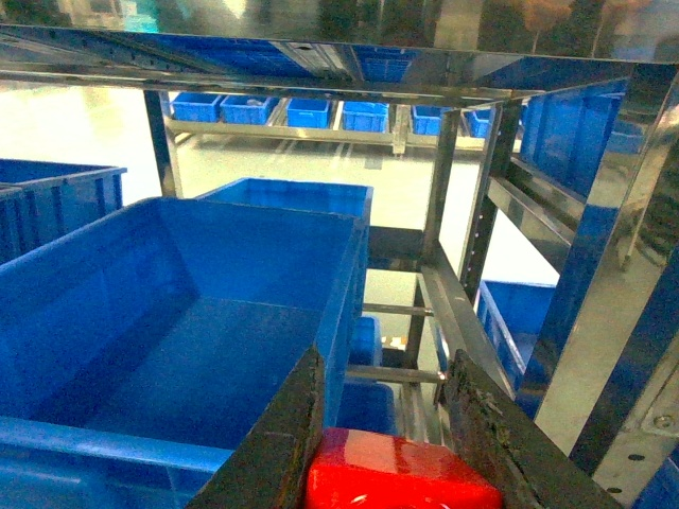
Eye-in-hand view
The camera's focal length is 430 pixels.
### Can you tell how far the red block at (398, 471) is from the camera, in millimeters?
72 mm

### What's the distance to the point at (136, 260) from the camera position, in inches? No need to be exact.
24 in

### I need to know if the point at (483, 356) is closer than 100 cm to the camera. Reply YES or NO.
YES

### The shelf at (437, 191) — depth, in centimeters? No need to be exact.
97 cm

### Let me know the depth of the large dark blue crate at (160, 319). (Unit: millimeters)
625 mm

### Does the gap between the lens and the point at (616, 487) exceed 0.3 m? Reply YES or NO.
YES

